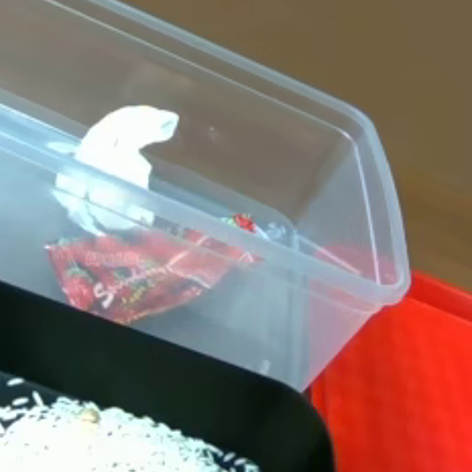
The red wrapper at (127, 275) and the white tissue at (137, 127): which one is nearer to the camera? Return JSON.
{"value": "red wrapper"}
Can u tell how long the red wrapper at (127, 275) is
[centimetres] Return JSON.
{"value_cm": 7.3}
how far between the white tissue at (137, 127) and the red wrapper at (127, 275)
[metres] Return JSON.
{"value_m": 0.123}
